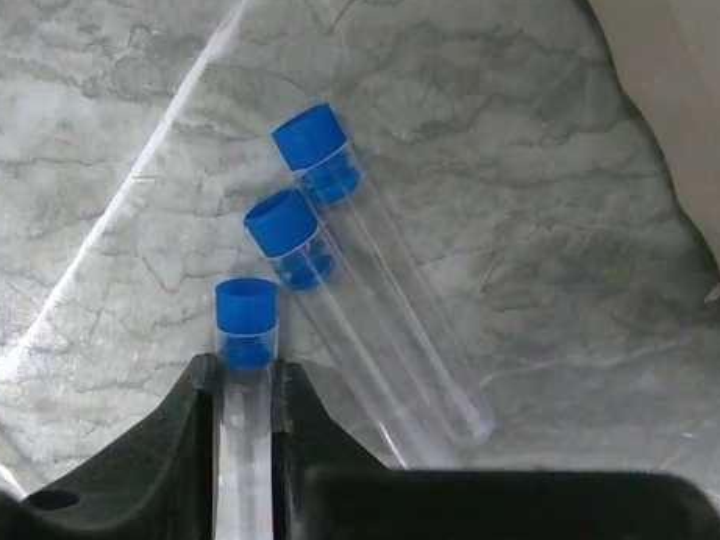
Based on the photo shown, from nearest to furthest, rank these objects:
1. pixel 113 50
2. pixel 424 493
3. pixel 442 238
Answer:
pixel 424 493 → pixel 113 50 → pixel 442 238

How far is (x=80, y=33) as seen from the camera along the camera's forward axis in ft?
0.41

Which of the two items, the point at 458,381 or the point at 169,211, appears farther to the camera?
the point at 458,381

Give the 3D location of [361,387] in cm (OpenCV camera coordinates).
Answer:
(0.0, 2.7, 15.8)

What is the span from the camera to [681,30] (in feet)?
0.35

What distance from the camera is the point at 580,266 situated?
0.16m

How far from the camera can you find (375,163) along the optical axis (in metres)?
0.14

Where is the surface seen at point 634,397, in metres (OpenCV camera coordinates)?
(0.067, 0.031, 0.174)

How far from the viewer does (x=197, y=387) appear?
0.12m

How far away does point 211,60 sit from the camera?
13.1 centimetres

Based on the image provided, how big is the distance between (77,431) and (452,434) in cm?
8.8

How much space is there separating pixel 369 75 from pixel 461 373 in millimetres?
71

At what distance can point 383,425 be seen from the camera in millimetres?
162

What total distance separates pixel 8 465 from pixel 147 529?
10.4cm

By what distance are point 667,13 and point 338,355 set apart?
0.09 m

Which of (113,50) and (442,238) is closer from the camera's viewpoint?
(113,50)

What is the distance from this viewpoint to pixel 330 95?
13.8 centimetres

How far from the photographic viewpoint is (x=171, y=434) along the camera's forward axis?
96 millimetres

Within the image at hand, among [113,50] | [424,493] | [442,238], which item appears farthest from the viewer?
[442,238]

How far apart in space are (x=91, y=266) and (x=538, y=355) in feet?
0.34

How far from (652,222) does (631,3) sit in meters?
0.06

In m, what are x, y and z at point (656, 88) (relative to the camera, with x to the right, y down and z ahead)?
(0.054, -0.033, 0.132)

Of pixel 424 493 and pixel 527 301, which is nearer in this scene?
pixel 424 493
